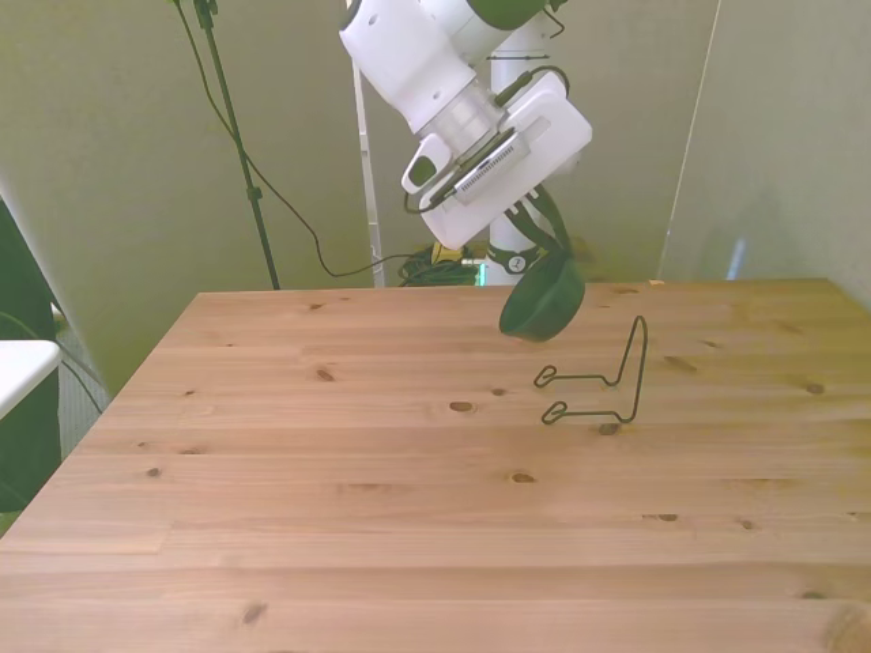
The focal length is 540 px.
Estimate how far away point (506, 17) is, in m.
0.519
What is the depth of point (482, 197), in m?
0.581
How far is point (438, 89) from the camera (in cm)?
51.3
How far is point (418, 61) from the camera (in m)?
0.501
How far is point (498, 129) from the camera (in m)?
0.547
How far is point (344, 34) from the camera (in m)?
0.514
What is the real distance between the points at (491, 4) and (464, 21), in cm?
3.3
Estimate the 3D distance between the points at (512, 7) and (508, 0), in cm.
0.8
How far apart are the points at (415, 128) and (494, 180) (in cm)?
9.8
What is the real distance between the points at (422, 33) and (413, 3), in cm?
3.0
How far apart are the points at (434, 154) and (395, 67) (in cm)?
8.8
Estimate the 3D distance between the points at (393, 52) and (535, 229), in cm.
23.2
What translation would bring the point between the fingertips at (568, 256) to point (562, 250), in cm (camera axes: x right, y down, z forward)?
-0.8, -0.5, -0.7
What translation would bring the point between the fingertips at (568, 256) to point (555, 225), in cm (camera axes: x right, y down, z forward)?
-2.0, -3.1, -2.7
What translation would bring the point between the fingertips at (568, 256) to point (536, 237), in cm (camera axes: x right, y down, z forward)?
-4.0, -1.9, -1.9
